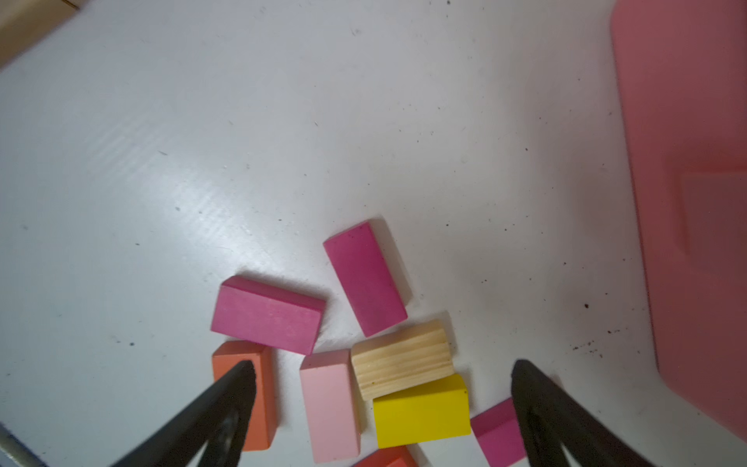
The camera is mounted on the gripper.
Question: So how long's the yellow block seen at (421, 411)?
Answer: Approx. 2.4 in.

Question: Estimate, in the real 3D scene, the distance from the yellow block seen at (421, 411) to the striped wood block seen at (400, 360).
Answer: Approx. 1.4 in.

